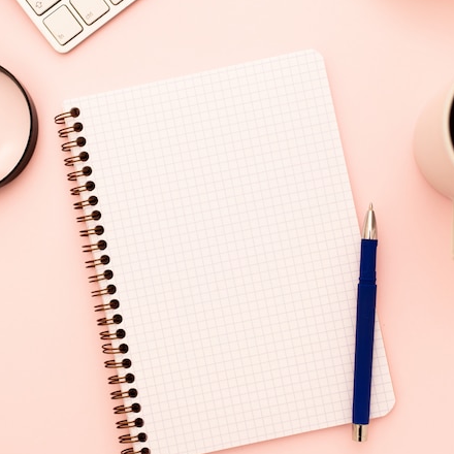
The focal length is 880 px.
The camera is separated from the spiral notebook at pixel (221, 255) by 49.7cm.
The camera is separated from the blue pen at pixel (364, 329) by 48.5cm.
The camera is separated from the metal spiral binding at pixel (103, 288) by 50.3cm.
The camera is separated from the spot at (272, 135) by 49.6cm.
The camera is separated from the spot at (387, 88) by 50.1cm.
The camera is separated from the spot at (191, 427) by 49.9cm.
